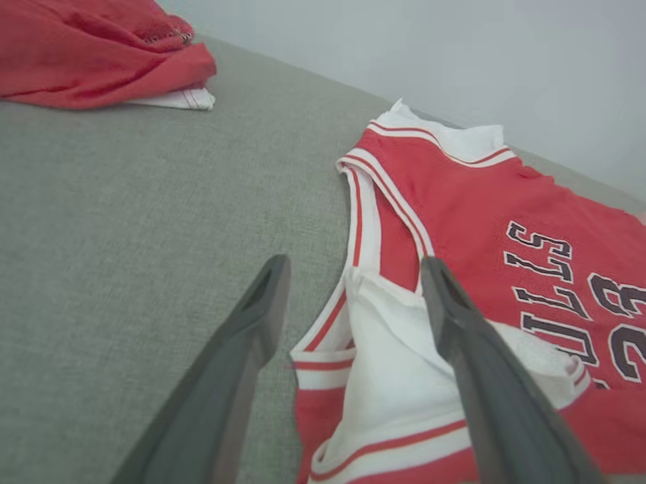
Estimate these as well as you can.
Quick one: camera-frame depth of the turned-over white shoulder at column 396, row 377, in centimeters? 14.2 centimeters
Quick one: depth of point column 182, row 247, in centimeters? 17.2 centimeters
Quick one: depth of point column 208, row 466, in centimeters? 5.5 centimeters
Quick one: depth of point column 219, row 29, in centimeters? 55.5 centimeters
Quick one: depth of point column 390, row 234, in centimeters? 21.2 centimeters
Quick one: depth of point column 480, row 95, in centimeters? 60.0 centimeters
